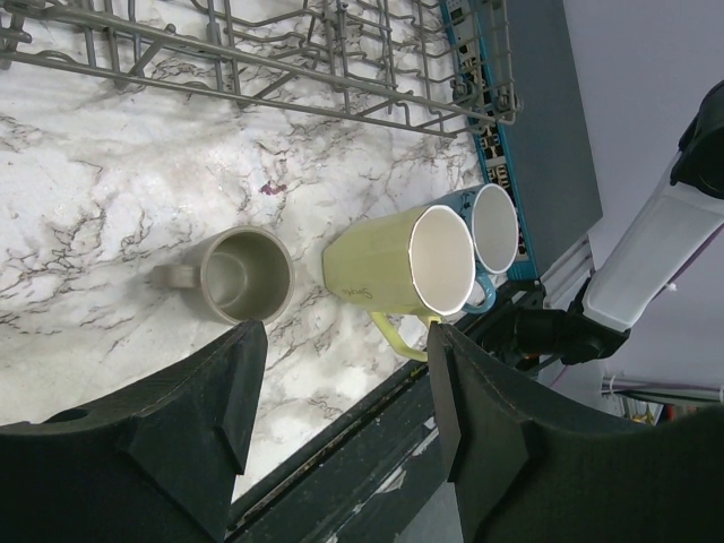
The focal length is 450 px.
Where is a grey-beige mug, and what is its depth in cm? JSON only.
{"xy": [234, 277], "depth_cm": 32.6}
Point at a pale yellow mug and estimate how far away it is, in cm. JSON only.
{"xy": [405, 263], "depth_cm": 30.7}
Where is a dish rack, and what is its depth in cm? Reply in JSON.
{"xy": [388, 62], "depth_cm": 46.5}
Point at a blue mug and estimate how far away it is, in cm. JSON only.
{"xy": [487, 208], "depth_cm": 42.4}
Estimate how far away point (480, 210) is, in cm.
42.4
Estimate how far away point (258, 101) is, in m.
0.346
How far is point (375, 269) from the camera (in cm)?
33.4
